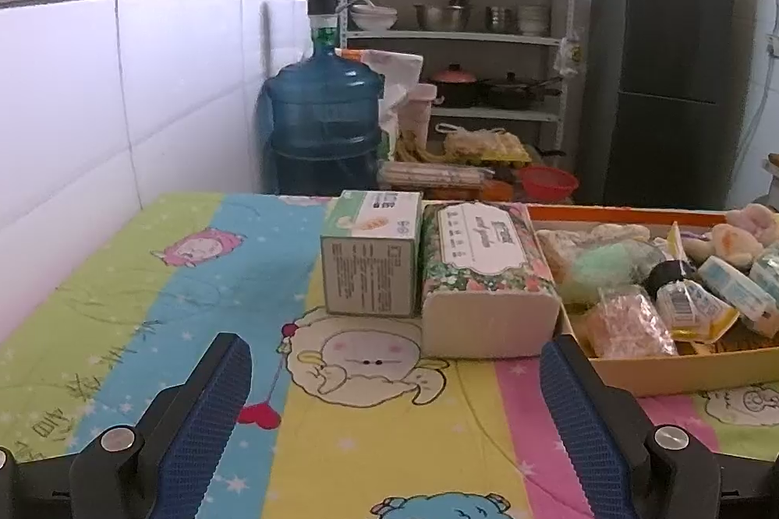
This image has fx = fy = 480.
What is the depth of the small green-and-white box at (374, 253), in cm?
32.8
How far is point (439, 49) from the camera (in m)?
2.23
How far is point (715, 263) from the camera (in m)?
0.33
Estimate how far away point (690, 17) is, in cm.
163.8
